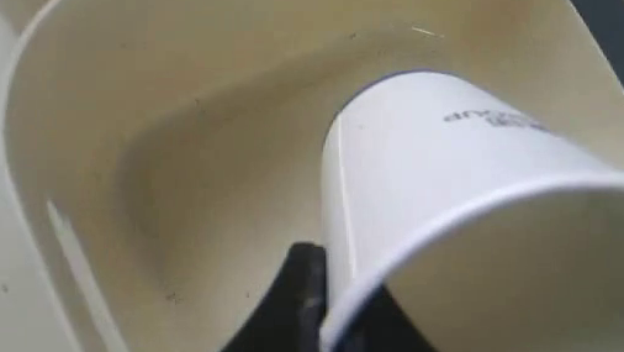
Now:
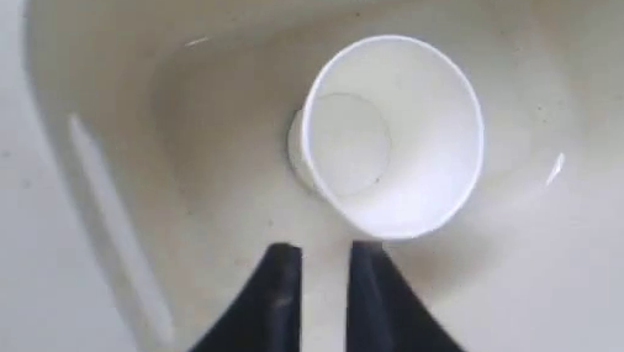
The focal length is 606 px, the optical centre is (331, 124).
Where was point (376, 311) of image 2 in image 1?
on the gripper
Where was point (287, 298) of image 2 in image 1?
on the gripper
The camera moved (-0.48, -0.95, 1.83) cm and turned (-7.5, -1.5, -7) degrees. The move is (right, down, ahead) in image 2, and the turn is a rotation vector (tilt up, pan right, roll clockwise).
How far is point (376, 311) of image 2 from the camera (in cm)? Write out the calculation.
In image 1: it moves with the camera, so can't triangulate
Estimated depth ≈ 8.9 cm
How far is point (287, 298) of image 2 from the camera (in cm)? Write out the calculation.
In image 1: it moves with the camera, so can't triangulate
Estimated depth ≈ 9.3 cm
